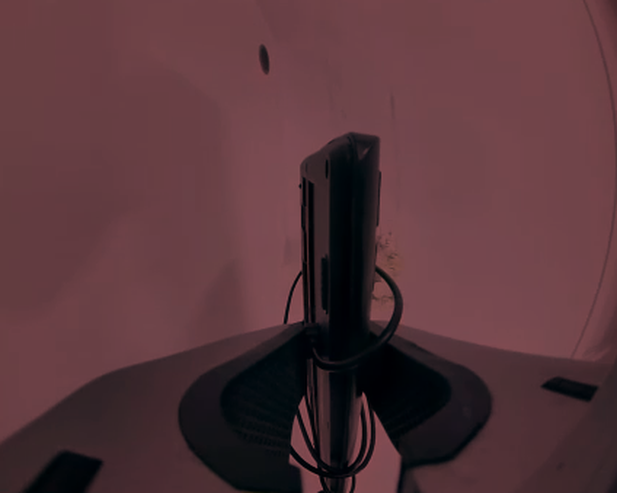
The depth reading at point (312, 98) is 51.1 cm.
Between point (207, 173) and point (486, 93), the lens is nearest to point (207, 173).
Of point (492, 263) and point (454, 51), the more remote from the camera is point (492, 263).
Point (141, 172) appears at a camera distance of 15.7 cm.
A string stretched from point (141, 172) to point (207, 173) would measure 10.9 cm.
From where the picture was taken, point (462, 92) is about 44.3 cm away.
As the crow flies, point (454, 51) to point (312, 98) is 46.3 cm.
